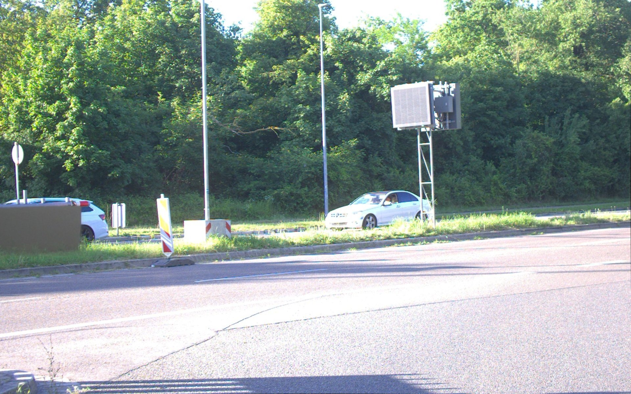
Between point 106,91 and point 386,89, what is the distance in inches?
657

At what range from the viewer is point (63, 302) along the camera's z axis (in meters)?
14.9

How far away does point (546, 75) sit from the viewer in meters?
73.0

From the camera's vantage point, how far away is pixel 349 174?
54.8m

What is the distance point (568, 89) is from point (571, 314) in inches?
2382

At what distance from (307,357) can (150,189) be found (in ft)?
146

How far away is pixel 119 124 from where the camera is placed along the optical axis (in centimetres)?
4963

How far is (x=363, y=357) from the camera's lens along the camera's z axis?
979 cm

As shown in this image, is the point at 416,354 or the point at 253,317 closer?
the point at 416,354

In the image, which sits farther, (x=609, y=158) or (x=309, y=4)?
(x=609, y=158)

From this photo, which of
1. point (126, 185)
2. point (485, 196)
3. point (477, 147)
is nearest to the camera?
point (126, 185)

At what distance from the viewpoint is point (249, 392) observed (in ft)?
26.9

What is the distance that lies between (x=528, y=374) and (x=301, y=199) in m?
44.7

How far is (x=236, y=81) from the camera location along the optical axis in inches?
2288

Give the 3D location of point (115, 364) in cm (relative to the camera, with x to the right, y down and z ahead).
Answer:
(-164, 141, 933)

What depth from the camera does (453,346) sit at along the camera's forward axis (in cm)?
1036

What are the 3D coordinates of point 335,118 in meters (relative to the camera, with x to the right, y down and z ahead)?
(1.13, -3.78, 57.39)

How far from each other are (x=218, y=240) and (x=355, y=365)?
14.3 meters

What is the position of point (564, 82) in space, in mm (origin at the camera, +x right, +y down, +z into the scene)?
(15969, -6968, 71501)

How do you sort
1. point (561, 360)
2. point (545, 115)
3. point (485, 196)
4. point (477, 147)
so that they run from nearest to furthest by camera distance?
point (561, 360) → point (485, 196) → point (477, 147) → point (545, 115)

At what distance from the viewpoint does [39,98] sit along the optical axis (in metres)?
49.2

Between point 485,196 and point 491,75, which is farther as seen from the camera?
point 491,75

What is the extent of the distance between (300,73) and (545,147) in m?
15.3
